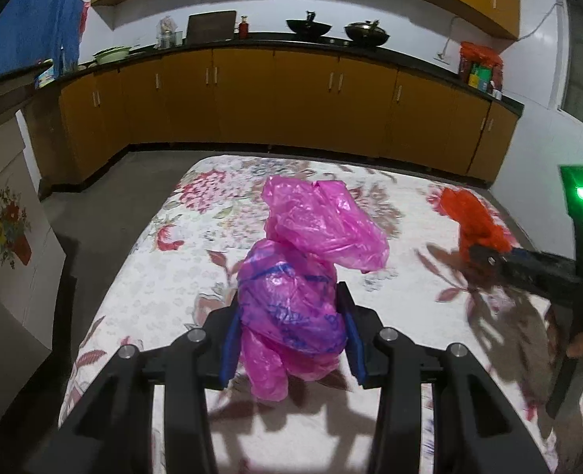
<question>Distance from camera to the crumpled pink plastic bag at pixel x=299, y=273: does it exceed 20 cm? True or false?</question>
<answer>false</answer>
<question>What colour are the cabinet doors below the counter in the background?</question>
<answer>The cabinet doors are brown.</answer>
<question>Can you measure the spot at x=88, y=205 to the floral tablecloth at pixel x=168, y=284? Reply in plain English.</question>
<answer>distance from the spot at x=88, y=205 to the floral tablecloth at pixel x=168, y=284 is roughly 140.0 cm</answer>
<question>What's farther from the viewpoint: the spot at x=302, y=294 or the spot at x=168, y=77? Reply in plain English.</question>
<answer>Checking the spot at x=302, y=294 against the spot at x=168, y=77, the farther from the camera turns out to be the spot at x=168, y=77.</answer>
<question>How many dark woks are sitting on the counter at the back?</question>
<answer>Two woks</answer>
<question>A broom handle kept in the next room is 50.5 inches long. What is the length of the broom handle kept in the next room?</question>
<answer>The broom handle is 50.5 inches long.</answer>
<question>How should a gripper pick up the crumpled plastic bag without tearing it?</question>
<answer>Pinch a gathered part of the bag gently and lift it slowly.</answer>
